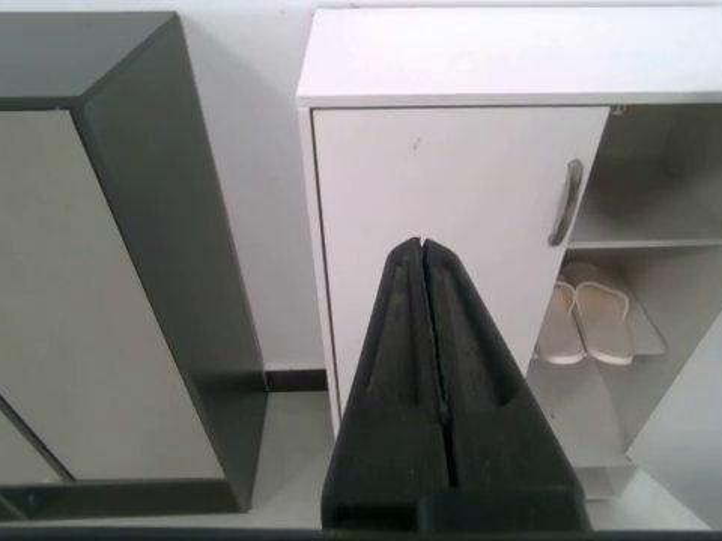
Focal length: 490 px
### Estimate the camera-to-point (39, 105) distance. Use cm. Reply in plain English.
40.1 cm, roughly.

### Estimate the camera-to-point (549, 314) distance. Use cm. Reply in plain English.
74.5 cm, roughly.

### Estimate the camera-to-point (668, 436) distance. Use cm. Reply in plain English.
71.5 cm, roughly.

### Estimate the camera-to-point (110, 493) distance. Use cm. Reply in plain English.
85.0 cm, roughly.

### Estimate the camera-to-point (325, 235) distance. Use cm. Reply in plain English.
47.8 cm, roughly.

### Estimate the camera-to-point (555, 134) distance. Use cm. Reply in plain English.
41.3 cm, roughly.

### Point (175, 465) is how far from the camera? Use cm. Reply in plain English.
The camera is 77.1 cm from point (175, 465).

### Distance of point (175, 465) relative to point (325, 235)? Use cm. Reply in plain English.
Around 51.4 cm.

